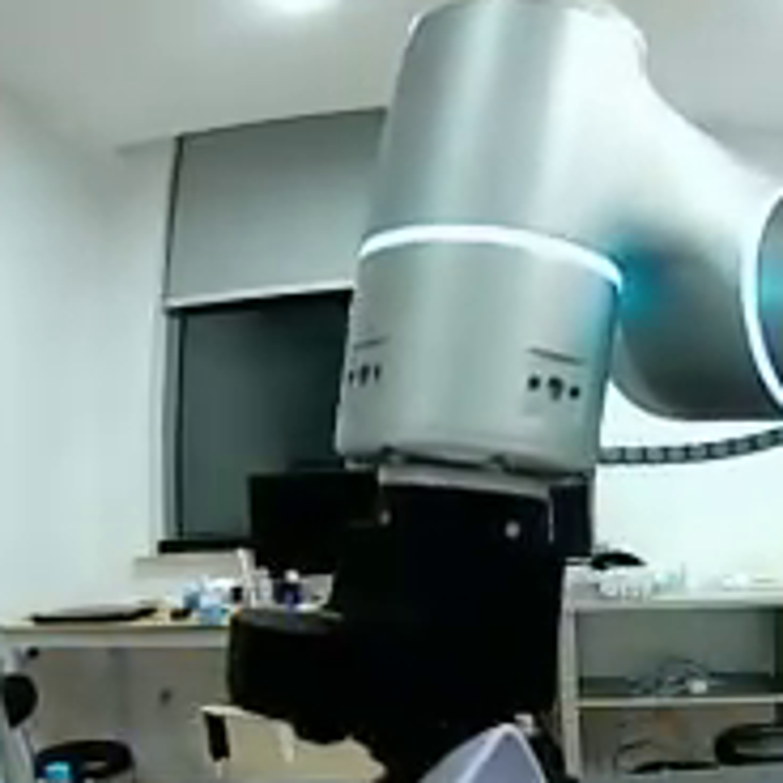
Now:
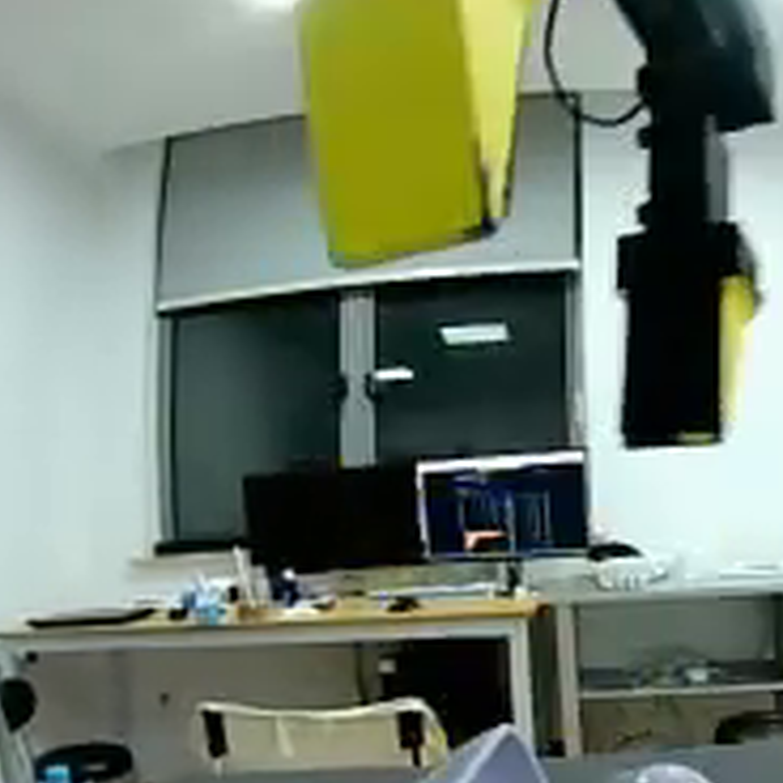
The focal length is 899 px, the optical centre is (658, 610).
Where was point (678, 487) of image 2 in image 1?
[682, 498]
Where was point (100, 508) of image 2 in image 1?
[105, 505]
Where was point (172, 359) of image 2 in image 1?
[180, 356]
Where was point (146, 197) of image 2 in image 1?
[157, 195]
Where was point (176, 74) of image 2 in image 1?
[189, 73]
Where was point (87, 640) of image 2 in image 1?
[89, 637]
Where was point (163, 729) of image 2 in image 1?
[164, 728]
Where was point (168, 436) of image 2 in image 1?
[173, 434]
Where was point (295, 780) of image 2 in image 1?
out of view
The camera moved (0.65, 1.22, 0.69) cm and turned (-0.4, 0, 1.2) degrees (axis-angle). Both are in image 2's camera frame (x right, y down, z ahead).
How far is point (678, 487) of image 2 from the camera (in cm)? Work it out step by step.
Same point in image 1: (682, 498)
Lens distortion: small
Corrected for the turn = (682, 498) rotated by (0.4, 0, -1.2) degrees = (680, 491)
Disparity in y = 491 − 487 = 4 px, too small to triangulate
Depth ≈ 278.8 cm
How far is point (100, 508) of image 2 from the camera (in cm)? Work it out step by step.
Same point in image 1: (105, 505)
Lens distortion: too large to triangulate
Depth ≈ 269.3 cm
